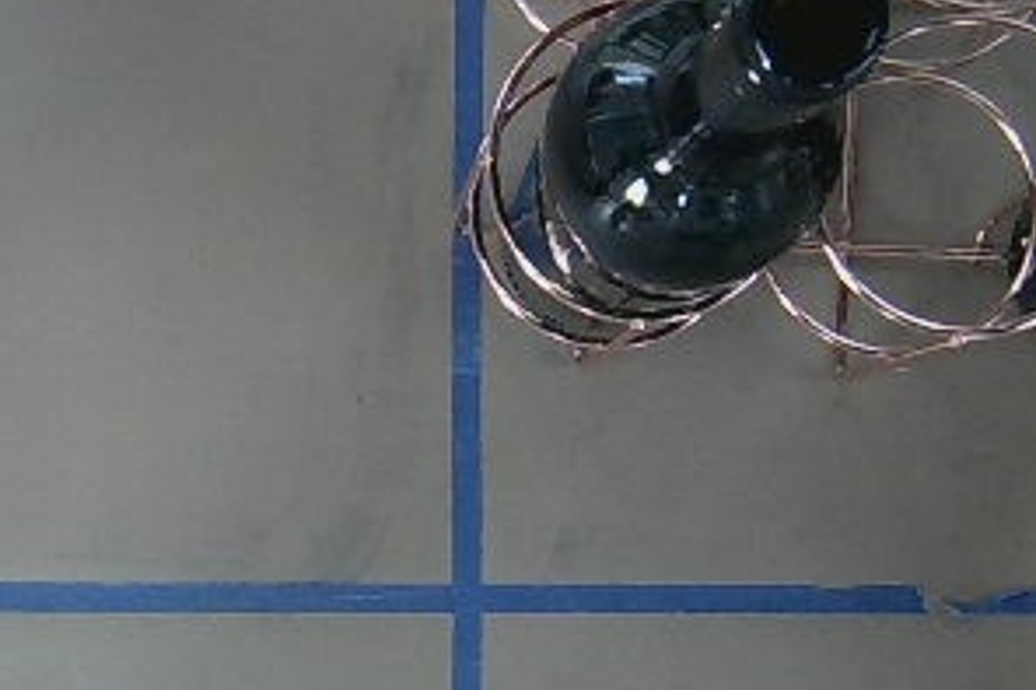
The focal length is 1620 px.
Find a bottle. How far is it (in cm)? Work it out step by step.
Location: (687, 159)
Edges: (575, 59), (838, 156)
Apparent size = sqrt((838 - 575)^2 + (156 - 59)^2) = 280 px
Real size: about 6.5 cm
Distance = focal length * real size / apparent size = 1620 * 6.5 / 280 = 37.6 cm
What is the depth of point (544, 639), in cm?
54.8
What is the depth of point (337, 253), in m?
0.548
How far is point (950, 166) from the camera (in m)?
0.542
